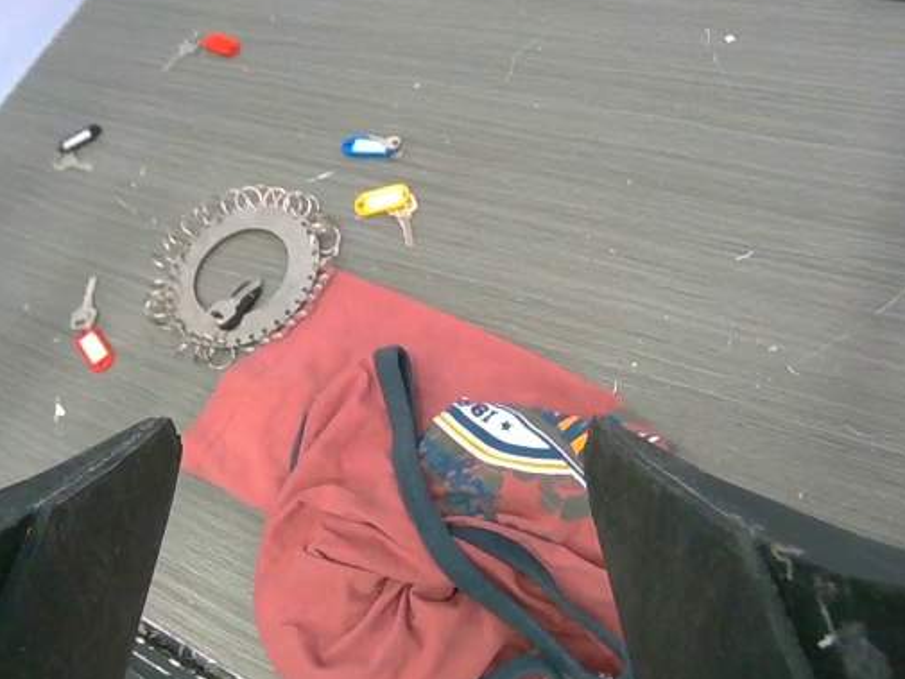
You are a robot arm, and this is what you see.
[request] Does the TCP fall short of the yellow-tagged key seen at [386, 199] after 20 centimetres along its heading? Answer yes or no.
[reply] Yes.
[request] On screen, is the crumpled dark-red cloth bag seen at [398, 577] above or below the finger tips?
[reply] In the image, the crumpled dark-red cloth bag seen at [398, 577] is below the finger tips.
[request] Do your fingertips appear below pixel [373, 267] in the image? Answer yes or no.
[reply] Yes.
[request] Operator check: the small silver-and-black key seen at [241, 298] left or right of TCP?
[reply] Left for the small silver-and-black key seen at [241, 298].
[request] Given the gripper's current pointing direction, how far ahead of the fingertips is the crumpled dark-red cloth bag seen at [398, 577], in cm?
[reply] 7.3 centimetres forward.
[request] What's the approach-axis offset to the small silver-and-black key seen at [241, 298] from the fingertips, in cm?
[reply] I'd say 31.7 centimetres.
